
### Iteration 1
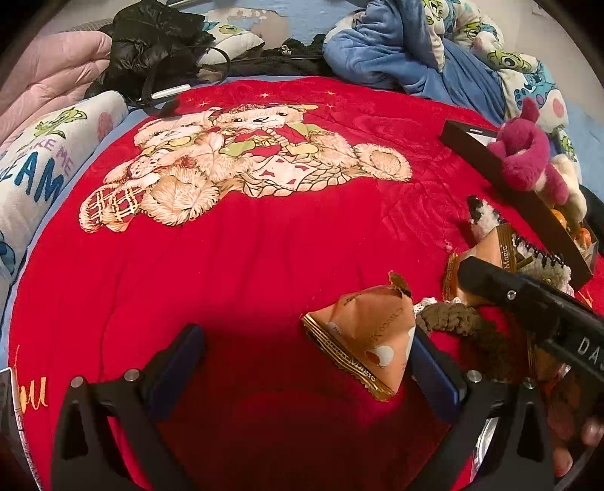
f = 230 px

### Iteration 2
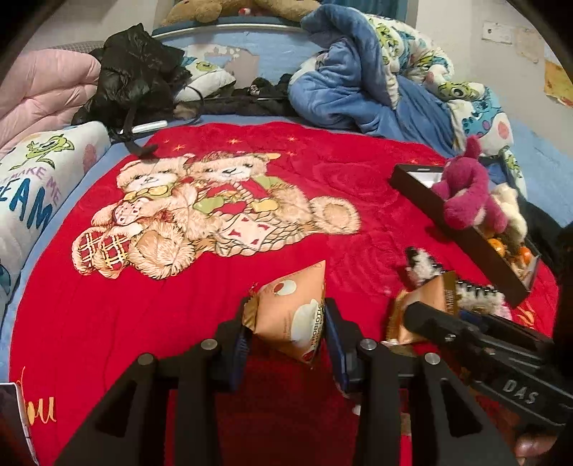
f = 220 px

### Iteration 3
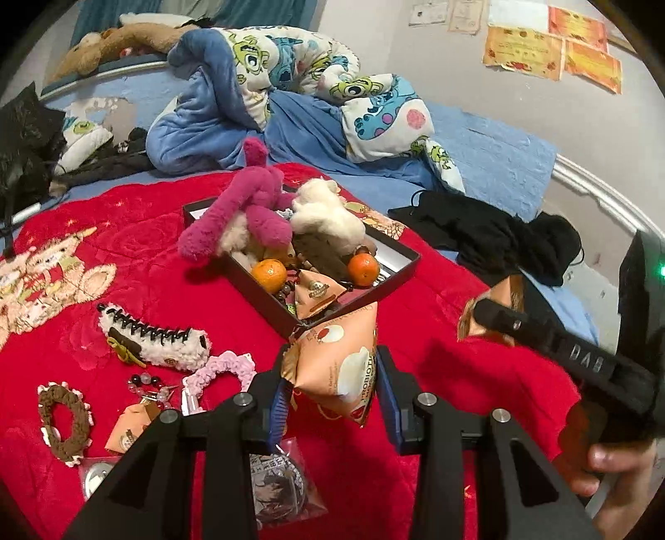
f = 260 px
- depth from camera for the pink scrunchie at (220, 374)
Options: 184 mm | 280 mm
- 184 mm
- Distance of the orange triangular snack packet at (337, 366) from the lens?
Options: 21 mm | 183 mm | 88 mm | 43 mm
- 88 mm
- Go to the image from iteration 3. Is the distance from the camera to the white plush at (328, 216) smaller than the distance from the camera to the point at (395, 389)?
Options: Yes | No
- No
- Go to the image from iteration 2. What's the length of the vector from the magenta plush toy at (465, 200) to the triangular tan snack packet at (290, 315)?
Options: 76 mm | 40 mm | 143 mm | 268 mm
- 268 mm
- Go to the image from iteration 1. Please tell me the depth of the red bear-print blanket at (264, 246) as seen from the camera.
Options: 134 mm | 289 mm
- 134 mm
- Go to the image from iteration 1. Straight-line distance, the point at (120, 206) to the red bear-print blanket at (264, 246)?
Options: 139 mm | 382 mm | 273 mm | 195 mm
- 139 mm
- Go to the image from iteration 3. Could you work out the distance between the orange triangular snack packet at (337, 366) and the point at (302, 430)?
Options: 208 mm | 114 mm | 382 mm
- 114 mm
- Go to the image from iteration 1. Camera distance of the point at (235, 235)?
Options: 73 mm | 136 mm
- 136 mm
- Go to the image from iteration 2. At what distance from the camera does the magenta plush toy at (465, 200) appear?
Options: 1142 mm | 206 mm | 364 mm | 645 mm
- 206 mm
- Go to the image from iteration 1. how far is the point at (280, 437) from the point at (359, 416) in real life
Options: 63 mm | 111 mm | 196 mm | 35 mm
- 35 mm
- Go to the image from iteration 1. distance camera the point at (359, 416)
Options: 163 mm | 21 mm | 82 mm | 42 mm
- 82 mm
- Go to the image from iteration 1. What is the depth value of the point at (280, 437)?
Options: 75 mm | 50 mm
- 75 mm
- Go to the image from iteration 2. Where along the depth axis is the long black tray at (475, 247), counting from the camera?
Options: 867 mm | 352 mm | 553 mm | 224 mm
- 224 mm
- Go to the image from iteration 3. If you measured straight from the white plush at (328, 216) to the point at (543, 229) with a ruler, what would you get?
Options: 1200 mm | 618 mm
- 618 mm
